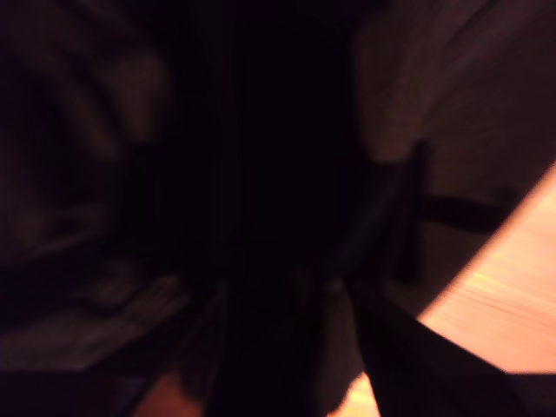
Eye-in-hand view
Depth estimate for the surface at [479, 248], please. I need it in centimetres. Use a full sentence.
=> Relative to the camera, the surface at [479, 248] sits at a depth of 17.9 cm.
Depth estimate for the surface at [479, 207], please. I need it in centimetres. Use a full sentence.
=> Relative to the camera, the surface at [479, 207] sits at a depth of 17.1 cm.
Depth estimate for the surface at [484, 314], please. I need it in centimetres. Use a full sentence.
=> Relative to the camera, the surface at [484, 314] sits at a depth of 19.1 cm.
Depth estimate for the surface at [430, 310], please. I need it in centimetres. Use a full sentence.
=> Relative to the camera, the surface at [430, 310] sits at a depth of 19.3 cm.
Depth estimate for the surface at [521, 190], please. I need it in centimetres. Use a full sentence.
=> Relative to the camera, the surface at [521, 190] sits at a depth of 16.8 cm.
Depth estimate for the surface at [444, 294], please. I need it in centimetres. Use a full sentence.
=> Relative to the camera, the surface at [444, 294] sits at a depth of 18.8 cm.
